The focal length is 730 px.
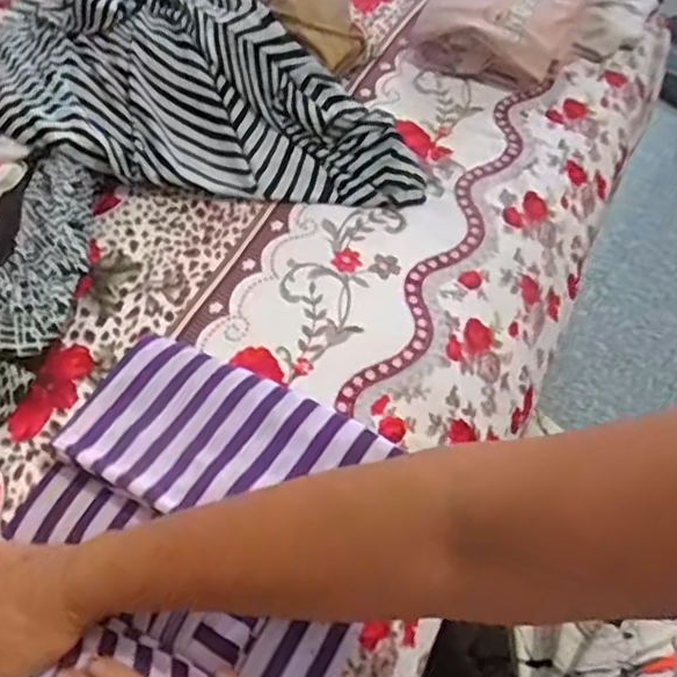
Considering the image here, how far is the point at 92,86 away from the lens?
643 mm

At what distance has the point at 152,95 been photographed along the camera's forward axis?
0.64 m

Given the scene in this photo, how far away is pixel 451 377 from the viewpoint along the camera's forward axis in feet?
1.70

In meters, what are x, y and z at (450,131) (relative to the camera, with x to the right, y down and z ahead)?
(0.099, -0.184, 0.669)

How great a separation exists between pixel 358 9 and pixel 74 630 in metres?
0.65

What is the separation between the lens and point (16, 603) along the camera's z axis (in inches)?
14.89

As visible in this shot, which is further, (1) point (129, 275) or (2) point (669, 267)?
(2) point (669, 267)

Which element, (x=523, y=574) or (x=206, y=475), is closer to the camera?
(x=523, y=574)

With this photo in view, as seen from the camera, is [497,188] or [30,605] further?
[497,188]

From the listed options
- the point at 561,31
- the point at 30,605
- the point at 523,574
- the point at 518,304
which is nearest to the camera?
the point at 523,574

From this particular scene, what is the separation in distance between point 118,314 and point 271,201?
6.38 inches

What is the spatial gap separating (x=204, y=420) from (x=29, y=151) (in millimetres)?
300

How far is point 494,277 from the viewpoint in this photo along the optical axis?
1.871ft

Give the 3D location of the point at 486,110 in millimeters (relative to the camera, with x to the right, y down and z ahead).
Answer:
(132, -205, 681)

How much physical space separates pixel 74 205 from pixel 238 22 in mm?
219

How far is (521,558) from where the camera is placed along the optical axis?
0.930 feet

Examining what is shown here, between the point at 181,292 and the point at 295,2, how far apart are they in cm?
29.1

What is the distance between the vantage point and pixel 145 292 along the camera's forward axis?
0.57 meters

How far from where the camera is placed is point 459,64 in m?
0.71

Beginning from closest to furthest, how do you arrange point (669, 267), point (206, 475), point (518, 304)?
point (206, 475) → point (518, 304) → point (669, 267)

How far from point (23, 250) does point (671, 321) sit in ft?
3.19

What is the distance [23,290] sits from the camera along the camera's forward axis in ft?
1.72

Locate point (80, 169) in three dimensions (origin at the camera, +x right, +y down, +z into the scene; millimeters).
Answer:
(-220, -144, 617)
